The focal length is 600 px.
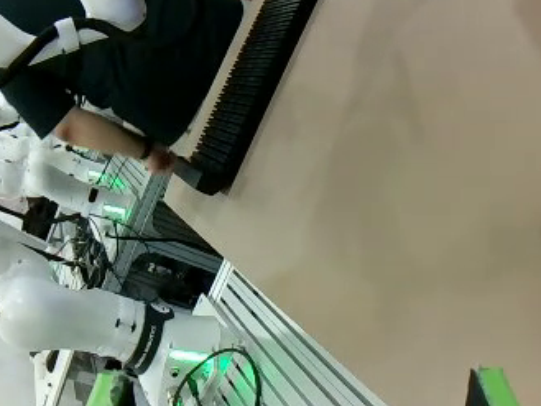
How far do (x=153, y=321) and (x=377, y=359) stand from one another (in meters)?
0.604

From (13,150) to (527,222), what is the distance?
1.956 meters

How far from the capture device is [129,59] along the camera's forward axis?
4.263ft

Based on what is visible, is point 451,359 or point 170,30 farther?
point 170,30

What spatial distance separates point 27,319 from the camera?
0.868 m

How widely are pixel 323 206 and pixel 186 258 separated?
1.645 metres

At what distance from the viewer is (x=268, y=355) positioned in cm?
89.6

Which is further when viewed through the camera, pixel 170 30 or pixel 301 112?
pixel 170 30

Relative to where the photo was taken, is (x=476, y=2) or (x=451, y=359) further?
(x=476, y=2)

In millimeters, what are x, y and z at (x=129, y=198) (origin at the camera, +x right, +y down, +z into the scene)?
(-522, -19, 2144)

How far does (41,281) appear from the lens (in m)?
0.906

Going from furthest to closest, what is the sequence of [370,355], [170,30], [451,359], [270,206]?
1. [170,30]
2. [270,206]
3. [370,355]
4. [451,359]

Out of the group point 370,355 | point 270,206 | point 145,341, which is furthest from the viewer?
point 145,341

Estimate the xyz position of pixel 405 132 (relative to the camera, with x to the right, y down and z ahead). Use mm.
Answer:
(126, -66, 541)

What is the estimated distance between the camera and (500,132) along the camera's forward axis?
43.1 centimetres

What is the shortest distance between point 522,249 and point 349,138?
286 mm

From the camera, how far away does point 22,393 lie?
13.787 ft

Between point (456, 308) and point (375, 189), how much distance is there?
17.3 centimetres

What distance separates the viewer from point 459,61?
0.506m

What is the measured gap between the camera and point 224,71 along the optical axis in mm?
1108

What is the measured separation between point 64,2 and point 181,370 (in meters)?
0.880

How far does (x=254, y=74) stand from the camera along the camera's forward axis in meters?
0.906

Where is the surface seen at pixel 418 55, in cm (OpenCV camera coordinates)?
(14.8, -14.9, 56.8)
